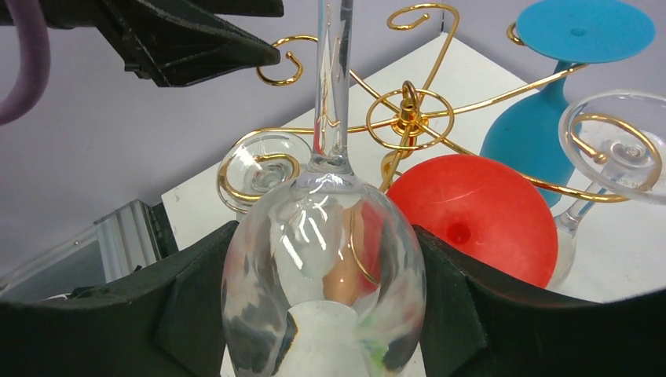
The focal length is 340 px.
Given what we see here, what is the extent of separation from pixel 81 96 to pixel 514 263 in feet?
1.902

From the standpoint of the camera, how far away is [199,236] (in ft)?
1.951

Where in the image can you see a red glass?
[471,216]

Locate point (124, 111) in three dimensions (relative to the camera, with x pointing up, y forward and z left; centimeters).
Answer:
(12.1, 53.3, 32.5)

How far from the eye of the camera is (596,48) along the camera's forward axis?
204 millimetres

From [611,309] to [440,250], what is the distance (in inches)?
2.65

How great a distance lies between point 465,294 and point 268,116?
0.645 m

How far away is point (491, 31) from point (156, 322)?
2.478 ft

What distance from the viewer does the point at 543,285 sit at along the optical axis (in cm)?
14.1

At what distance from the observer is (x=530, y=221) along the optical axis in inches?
6.00

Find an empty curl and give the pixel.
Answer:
(283, 78)

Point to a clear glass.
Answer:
(263, 169)

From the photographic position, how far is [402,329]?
3.76 inches

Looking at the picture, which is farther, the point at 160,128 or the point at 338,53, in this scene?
the point at 160,128

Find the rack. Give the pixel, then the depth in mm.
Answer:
[407, 118], 226 mm

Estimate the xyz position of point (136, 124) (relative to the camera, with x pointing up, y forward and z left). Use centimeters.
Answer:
(10.4, 55.7, 32.0)

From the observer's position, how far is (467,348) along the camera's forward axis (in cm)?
8.3

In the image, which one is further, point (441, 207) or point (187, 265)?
point (441, 207)

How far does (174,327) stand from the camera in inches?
3.23

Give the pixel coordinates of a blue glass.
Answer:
[534,133]

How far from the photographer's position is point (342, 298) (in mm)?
92

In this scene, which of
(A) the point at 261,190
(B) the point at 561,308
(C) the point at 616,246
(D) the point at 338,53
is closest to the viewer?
(B) the point at 561,308
